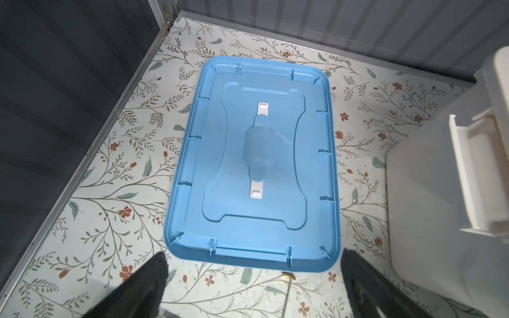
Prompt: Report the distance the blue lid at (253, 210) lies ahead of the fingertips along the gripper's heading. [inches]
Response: About 5.7 in.

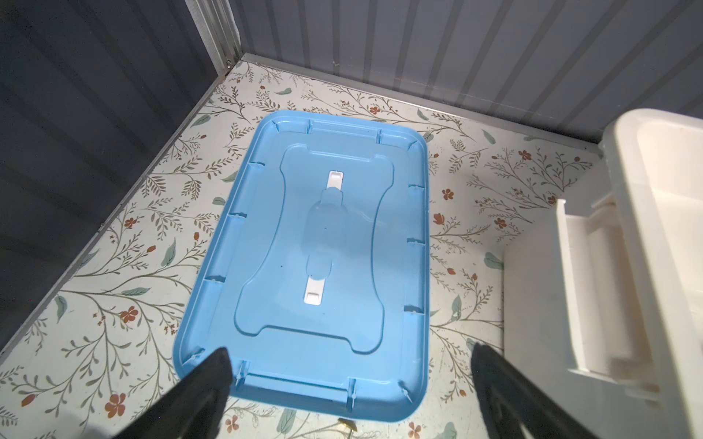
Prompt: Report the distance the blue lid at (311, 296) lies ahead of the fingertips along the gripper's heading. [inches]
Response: About 5.6 in.

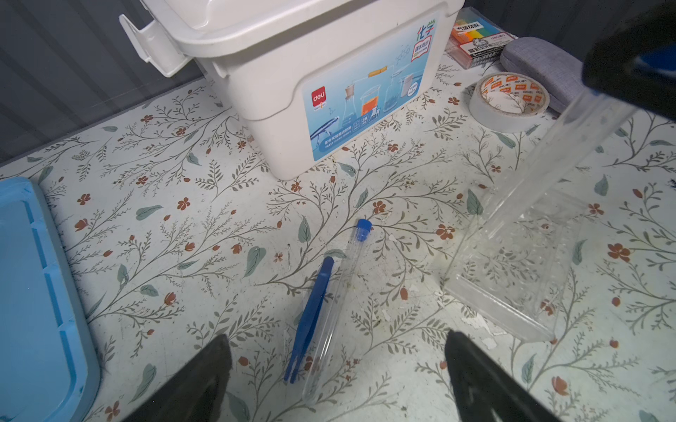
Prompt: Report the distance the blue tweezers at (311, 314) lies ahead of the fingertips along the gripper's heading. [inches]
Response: About 3.5 in.

